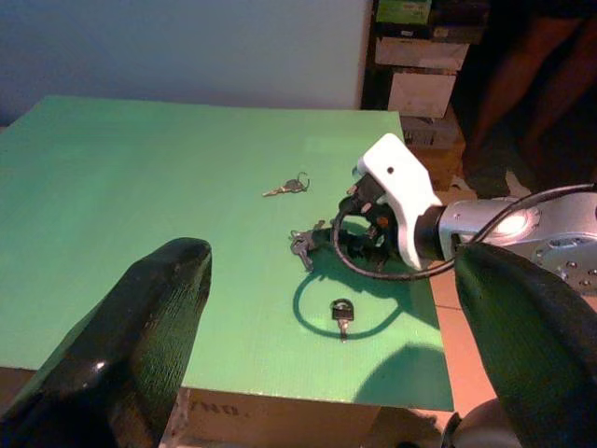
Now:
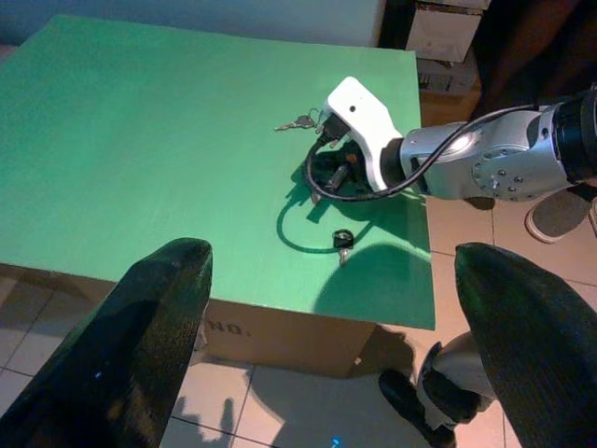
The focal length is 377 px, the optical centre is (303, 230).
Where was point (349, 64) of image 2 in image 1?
[335, 126]
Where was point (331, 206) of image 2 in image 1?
[329, 276]
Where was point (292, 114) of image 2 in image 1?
[280, 179]
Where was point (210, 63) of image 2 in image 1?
[196, 133]
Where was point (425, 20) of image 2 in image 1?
[403, 82]
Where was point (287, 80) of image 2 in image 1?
[274, 145]
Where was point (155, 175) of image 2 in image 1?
[138, 251]
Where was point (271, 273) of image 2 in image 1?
[267, 354]
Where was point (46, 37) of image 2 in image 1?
[32, 117]
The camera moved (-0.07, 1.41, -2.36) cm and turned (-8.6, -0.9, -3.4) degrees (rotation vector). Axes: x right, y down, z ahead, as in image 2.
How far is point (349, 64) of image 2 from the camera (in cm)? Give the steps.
In image 1: (335, 126)
Lens distortion: small
With the camera's turn undone = (335, 126) rotated by (8.6, 0.9, 3.4) degrees = (351, 64)
Shift in x = 351 − 349 = 2 px, too small to triangulate
Estimated depth ≈ 57.0 cm
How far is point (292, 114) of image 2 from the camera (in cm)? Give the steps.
In image 1: (280, 179)
Lens distortion: small
With the camera's turn undone = (280, 179) rotated by (8.6, 0.9, 3.4) degrees = (290, 119)
Shift in y = 119 − 114 = 5 px, too small to triangulate
Estimated depth ≈ 49.8 cm
